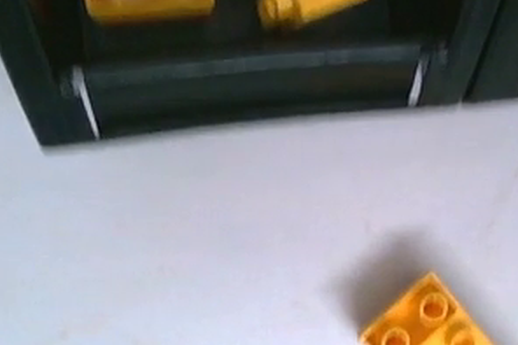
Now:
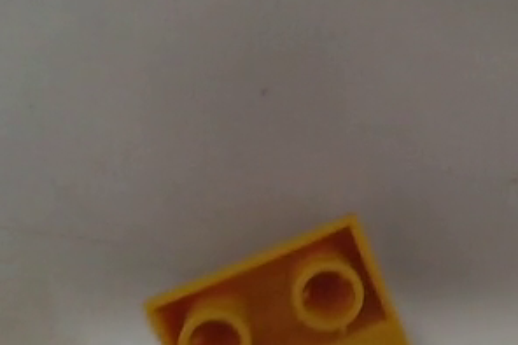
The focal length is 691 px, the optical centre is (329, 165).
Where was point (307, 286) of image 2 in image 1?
[424, 307]
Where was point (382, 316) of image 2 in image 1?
[456, 308]
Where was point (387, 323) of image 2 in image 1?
[459, 310]
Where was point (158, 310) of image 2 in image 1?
[367, 337]
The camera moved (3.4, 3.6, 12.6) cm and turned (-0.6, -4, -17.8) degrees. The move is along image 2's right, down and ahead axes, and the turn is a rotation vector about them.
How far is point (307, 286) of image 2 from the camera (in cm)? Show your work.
Match in image 1: (424, 307)
Lens distortion: small
With the camera's turn undone = (424, 307) rotated by (0.6, 4, 17.8) degrees = (425, 331)
Shift in x = 425 − 307 = 118 px
Pixels from centre = 425 − 329 = 96 px
Depth = (focal length × move right − pixels from centre × move ahead) / shift = (691 × 3.4 − 96 × 12.6) / 118 = (2349.4 − 1209.6) / 118 = 1139.8 / 118 = 9.7 cm
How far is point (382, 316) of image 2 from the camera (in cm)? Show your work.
Match in image 1: (456, 308)
Lens distortion: small
With the camera's turn undone = (456, 308) rotated by (0.6, 4, 17.8) degrees = (456, 342)
Shift in x = 456 − 382 = 74 px
Pixels from centre = 456 − 329 = 127 px
Depth = (focal length × move right − pixels from centre × move ahead) / shift = (691 × 3.4 − 127 × 12.6) / 74 = (2349.4 − 1600.2) / 74 = 749.2 / 74 = 10.1 cm
